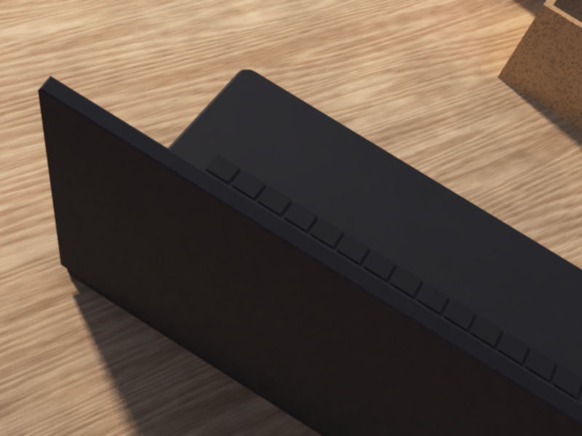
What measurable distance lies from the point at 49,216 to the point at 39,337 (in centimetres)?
8.3

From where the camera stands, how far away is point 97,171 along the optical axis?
1.485 ft

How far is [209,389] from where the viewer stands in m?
0.585

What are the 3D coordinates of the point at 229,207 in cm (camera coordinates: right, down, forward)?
(-2.3, -0.4, 41.0)

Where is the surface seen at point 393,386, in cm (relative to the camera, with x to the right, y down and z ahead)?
(4.5, 7.3, 46.8)

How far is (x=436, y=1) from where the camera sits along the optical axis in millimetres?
877

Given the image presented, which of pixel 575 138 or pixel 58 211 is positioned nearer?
pixel 58 211

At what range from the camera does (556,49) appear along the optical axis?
800mm

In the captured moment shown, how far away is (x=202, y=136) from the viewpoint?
2.244ft

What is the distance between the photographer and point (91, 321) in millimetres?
588

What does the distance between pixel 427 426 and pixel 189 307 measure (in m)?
0.131

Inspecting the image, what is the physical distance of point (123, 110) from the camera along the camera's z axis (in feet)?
2.273

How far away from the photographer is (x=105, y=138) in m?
0.420

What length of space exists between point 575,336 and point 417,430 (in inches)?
8.49

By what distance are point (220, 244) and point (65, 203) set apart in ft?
0.332

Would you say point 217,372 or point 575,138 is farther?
point 575,138

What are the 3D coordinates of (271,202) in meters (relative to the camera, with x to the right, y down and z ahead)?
(-0.012, -0.010, 0.666)

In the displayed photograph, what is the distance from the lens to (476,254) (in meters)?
0.694

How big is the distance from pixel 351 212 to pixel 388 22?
22.0 centimetres

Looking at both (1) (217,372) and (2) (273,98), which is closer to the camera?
(1) (217,372)

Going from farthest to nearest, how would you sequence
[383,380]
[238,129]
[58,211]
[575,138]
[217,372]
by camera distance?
[575,138]
[238,129]
[217,372]
[58,211]
[383,380]

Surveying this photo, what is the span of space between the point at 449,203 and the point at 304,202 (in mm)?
105

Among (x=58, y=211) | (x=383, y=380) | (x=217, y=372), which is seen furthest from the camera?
(x=217, y=372)
